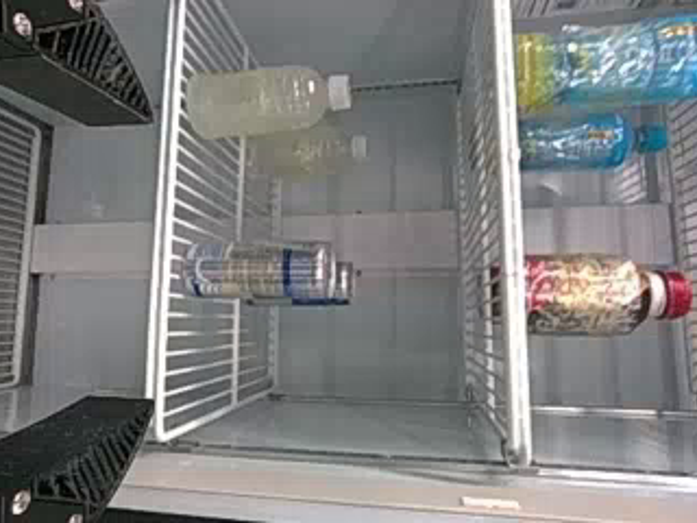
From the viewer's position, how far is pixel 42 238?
30.85 inches

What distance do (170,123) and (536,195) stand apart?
520 millimetres

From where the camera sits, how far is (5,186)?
762 mm

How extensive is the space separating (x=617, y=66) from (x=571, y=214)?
0.324 m

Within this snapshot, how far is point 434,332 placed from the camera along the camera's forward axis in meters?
0.696

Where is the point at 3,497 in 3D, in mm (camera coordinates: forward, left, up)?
(94, 71, -49)

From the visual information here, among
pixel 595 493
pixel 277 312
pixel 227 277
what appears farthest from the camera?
pixel 277 312

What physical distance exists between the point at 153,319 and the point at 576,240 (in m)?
0.557

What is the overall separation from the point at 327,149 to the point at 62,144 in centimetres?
56.5

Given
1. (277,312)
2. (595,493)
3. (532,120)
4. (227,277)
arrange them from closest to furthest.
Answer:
(595,493) → (227,277) → (532,120) → (277,312)

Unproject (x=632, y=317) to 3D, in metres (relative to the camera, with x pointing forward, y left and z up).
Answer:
(0.362, -0.211, -0.041)

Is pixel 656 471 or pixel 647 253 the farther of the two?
pixel 647 253

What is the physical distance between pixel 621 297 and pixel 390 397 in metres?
0.402

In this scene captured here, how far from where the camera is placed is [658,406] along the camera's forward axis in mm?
640

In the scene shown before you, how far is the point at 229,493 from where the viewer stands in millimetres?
318

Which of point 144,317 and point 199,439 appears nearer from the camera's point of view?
point 199,439

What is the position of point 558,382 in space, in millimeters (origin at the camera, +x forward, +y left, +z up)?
(662, -288, -166)

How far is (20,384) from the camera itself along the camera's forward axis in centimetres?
74.9

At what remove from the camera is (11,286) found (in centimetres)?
76.6

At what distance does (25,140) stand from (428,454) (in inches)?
33.15

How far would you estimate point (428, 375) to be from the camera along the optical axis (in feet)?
2.266

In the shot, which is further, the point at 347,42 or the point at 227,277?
the point at 347,42

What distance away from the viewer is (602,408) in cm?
62.7
